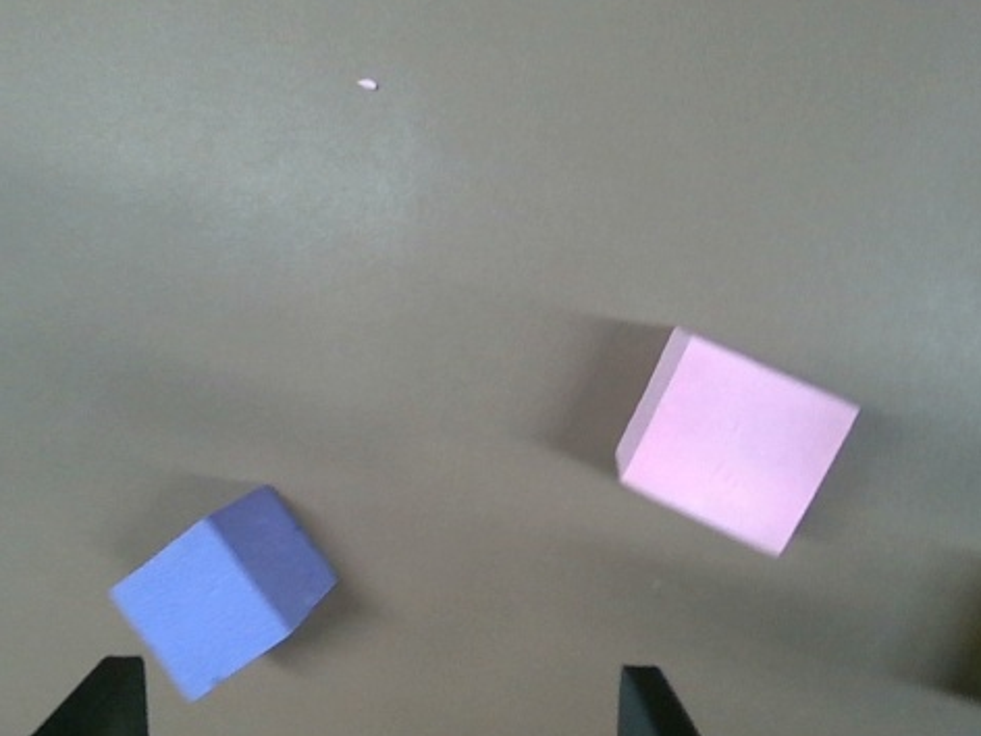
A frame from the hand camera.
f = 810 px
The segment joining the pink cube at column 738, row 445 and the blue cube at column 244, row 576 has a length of 198 mm.
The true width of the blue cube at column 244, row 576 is 82 mm.
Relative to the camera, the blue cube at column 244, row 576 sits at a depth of 327 mm.
